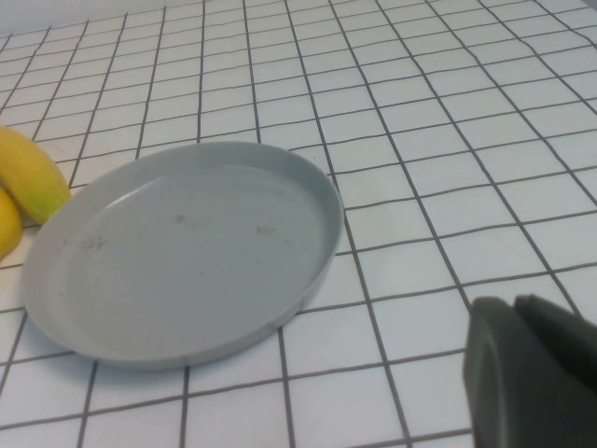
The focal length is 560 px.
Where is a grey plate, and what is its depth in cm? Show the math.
Pixel: (185, 254)
Opposite edges: (27, 309), (340, 204)
Span in pixels = sqrt((340 - 27)^2 + (309 - 204)^2) = 330 px
Physical span: about 18.5 cm
Distance from the camera = focal length * physical span / span in pixels = 560 * 18.5 / 330 = 31.4 cm
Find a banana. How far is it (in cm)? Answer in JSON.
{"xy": [30, 175], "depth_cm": 38.8}
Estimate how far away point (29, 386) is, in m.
0.29
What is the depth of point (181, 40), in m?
0.62
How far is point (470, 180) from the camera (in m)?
0.37
